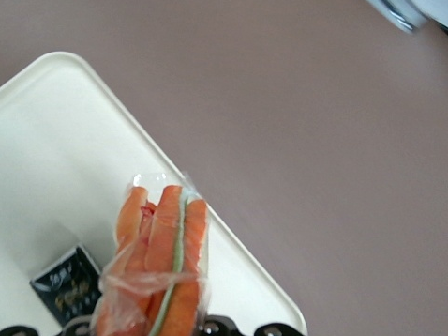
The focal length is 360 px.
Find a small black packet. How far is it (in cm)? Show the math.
Pixel: (67, 284)
Endpoints: (47, 306), (96, 269)
Size in pixels = √((96 - 47)² + (306 - 269)²) = 61 px
Actual size ≈ 5.3 cm
Distance from the camera = focal length · actual size / size in pixels = 360 · 5.3 / 61 = 31.3 cm
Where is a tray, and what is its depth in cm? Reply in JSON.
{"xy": [0, 191], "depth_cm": 34.7}
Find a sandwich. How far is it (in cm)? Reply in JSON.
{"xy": [155, 277], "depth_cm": 11.7}
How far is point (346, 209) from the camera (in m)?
0.371
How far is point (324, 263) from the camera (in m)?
0.364
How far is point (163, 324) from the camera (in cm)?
10.4
